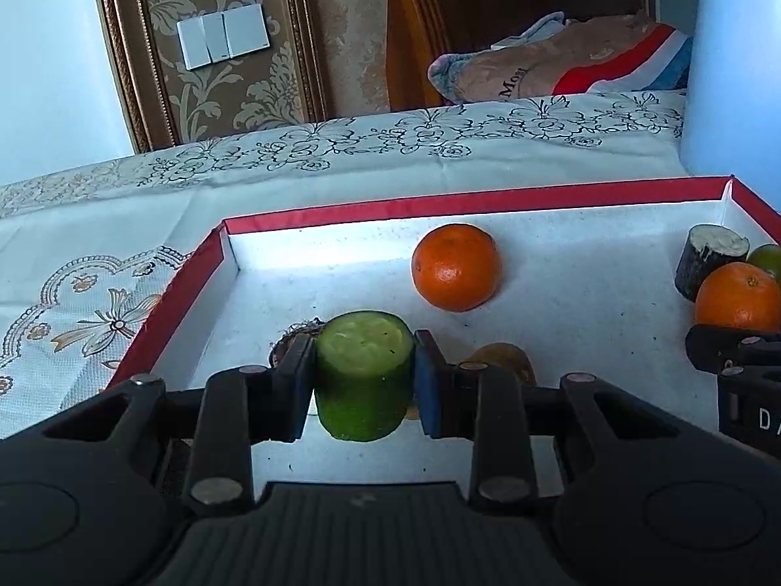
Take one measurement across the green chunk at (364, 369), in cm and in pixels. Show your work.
Actual size ≈ 4.0 cm
Edges: (363, 441), (365, 311)
Size in pixels = √((365 - 363)² + (441 - 311)²) = 130 px
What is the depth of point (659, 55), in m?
1.286
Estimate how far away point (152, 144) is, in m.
0.793
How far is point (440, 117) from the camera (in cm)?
50.8
